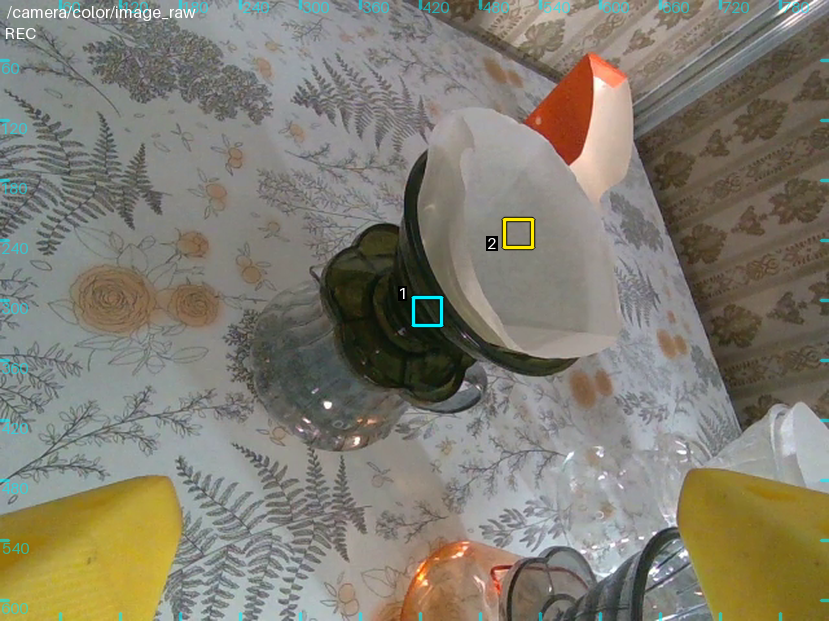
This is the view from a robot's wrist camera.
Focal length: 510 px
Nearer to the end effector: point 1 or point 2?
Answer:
I'd say point 1.
